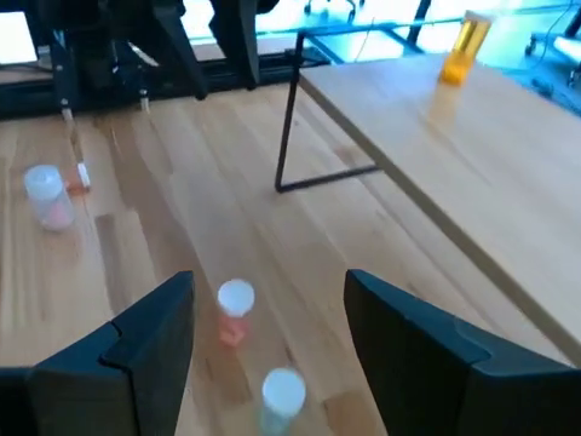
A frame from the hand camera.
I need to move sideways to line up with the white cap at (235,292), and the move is 1.4 cm left.
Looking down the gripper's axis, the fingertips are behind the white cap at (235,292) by 15.4 cm.
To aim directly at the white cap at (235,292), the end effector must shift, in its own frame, down.
